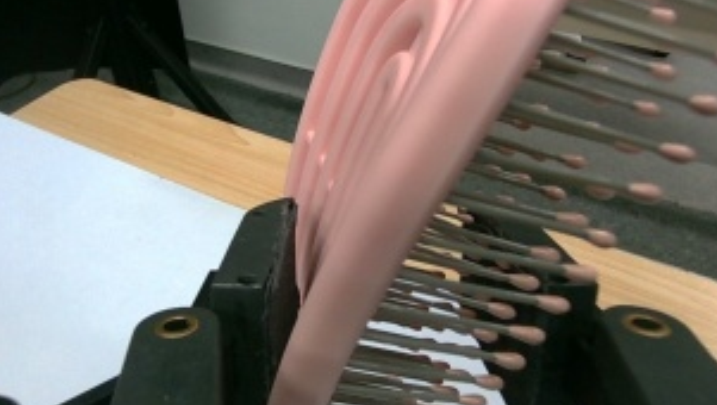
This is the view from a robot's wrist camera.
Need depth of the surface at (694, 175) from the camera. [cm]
The surface at (694, 175) sits about 138 cm away.
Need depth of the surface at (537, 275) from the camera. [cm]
The surface at (537, 275) sits about 8 cm away.
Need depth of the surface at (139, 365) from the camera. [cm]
The surface at (139, 365) sits about 6 cm away.
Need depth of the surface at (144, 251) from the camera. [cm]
The surface at (144, 251) sits about 31 cm away.
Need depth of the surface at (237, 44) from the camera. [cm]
The surface at (237, 44) sits about 158 cm away.
